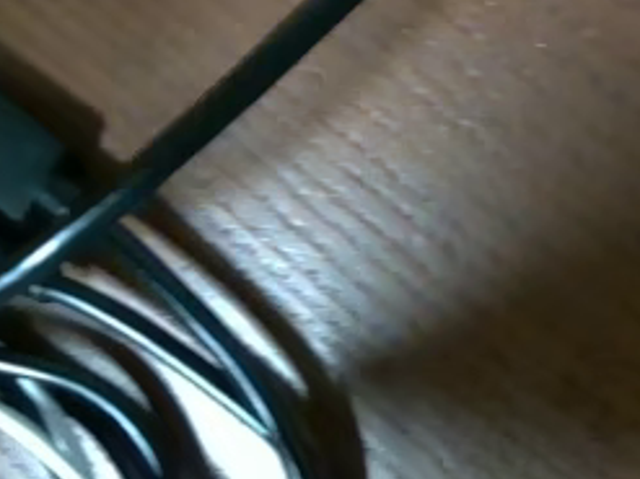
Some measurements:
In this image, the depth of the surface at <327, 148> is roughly 122 mm.
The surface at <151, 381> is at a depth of 131 mm.
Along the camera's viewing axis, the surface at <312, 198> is 123 mm out.
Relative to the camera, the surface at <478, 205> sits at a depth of 117 mm.
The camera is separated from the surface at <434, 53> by 117 mm.
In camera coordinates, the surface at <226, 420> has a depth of 129 mm.
